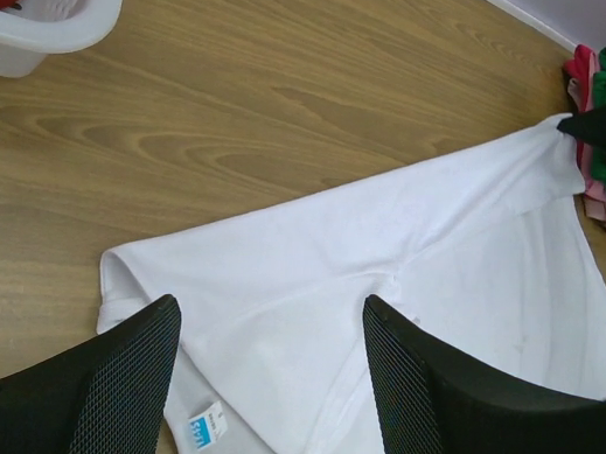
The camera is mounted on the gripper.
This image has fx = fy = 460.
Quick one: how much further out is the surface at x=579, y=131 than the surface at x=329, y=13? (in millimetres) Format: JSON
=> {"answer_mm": 102}
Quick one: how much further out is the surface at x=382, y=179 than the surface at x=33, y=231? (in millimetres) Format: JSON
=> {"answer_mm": 166}
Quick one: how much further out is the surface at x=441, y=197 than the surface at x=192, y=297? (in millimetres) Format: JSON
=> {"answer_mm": 163}
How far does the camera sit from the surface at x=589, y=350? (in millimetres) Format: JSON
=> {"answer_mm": 550}
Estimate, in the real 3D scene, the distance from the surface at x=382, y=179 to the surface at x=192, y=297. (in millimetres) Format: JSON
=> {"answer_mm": 216}
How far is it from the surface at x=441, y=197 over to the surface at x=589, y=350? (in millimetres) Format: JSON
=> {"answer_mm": 281}
